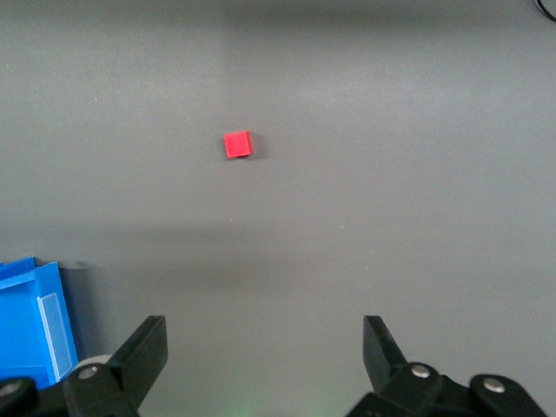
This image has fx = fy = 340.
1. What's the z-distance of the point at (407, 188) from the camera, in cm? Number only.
56.0
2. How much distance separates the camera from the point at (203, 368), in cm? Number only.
64.2
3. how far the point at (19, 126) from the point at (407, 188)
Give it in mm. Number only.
662
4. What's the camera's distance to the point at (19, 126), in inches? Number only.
22.2
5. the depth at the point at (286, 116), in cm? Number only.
54.7
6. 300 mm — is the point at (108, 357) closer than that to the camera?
Nope
